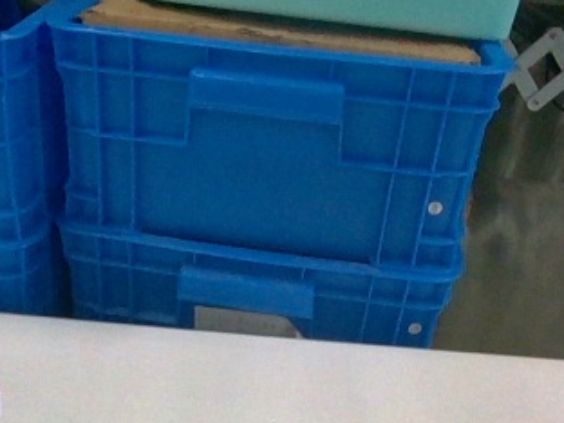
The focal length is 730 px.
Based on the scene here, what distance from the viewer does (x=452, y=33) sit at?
0.54 m

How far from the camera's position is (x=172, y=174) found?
52.4 cm

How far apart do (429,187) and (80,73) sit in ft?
0.84

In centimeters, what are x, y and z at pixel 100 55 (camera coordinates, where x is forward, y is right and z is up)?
(48.5, -12.4, 10.6)

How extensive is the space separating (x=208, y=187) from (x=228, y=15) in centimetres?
14.0

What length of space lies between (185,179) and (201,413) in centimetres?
16.7

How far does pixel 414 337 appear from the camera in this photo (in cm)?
57.9

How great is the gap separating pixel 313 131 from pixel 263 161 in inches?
1.68

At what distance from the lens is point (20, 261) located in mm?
526

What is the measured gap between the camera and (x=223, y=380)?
19.29 inches

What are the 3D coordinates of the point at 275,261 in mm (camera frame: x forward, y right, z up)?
(542, -6, -37)

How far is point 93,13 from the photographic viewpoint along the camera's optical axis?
1.653ft

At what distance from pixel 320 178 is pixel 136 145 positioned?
0.439ft

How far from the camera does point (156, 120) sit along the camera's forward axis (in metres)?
0.51

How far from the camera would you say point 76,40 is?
0.48 metres

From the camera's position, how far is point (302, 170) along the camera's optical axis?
1.699 ft

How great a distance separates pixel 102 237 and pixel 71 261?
40 mm

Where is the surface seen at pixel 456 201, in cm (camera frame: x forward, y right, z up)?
(52.7, 12.3, 0.7)
